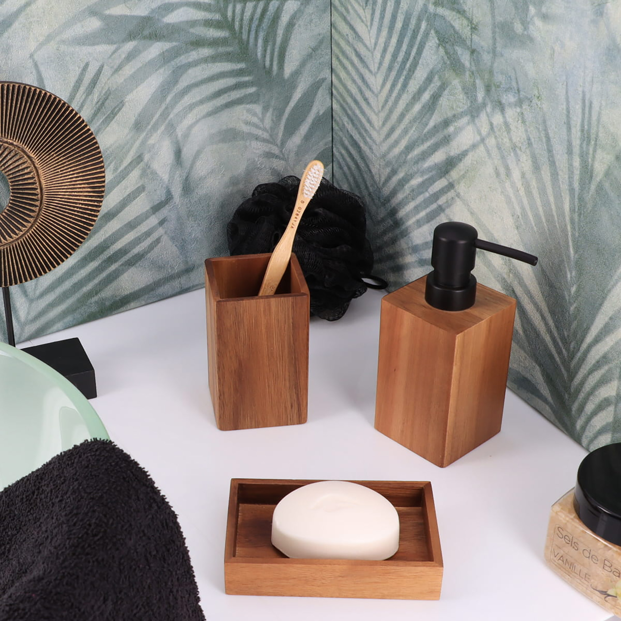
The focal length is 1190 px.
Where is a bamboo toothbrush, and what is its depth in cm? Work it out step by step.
Position in the image: (291, 229)
Endpoints: (265, 295), (318, 160)
Size in pixels = sqrt((318 - 265)**2 + (295 - 160)**2) = 145 px
Physical size ~ 10.1 cm
Depth = focal length * physical size / size in pixels = 1190 * 10.1 / 145 = 82.9 cm
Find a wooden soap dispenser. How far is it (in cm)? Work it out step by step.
Position in the image: (446, 352)
Endpoints: (427, 459), (466, 224)
Size in pixels = sqrt((466 - 427)**2 + (459 - 224)**2) = 238 px
Physical size ~ 15.9 cm
Depth = focal length * physical size / size in pixels = 1190 * 15.9 / 238 = 79.5 cm
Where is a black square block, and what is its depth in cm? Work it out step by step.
Position in the image: (68, 363)
Endpoints: (43, 343), (96, 385)
Size in pixels = sqrt((96 - 43)**2 + (385 - 343)**2) = 68 px
Physical size ~ 5.0 cm
Depth = focal length * physical size / size in pixels = 1190 * 5.0 / 68 = 87.5 cm
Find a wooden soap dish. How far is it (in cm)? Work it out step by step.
Position in the image: (330, 573)
Endpoints: (226, 544), (440, 553)
Size in pixels = sqrt((440 - 226)**2 + (553 - 544)**2) = 214 px
Physical size ~ 12.7 cm
Depth = focal length * physical size / size in pixels = 1190 * 12.7 / 214 = 70.6 cm
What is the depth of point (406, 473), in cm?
80.2
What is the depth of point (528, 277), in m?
0.844
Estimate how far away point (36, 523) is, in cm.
58.8
